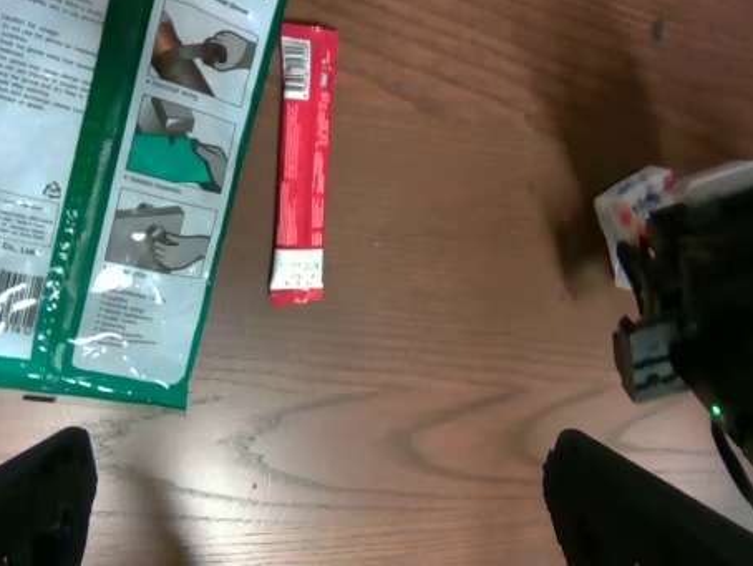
forward gap from fingertips along the gripper's pointing direction to the red stick packet at pixel (x=309, y=40) (centimeters)	25
forward gap from fingertips along the gripper's pointing direction to the green packet at pixel (x=121, y=53) (centimeters)	21
in-plane offset from the tool axis to the red stick packet at pixel (x=309, y=40) (centimeters; count left and down as positive)	[0, -5]
L/R offset from the gripper to the green packet at pixel (x=121, y=53) (centimeters; use signs: + is left)	9
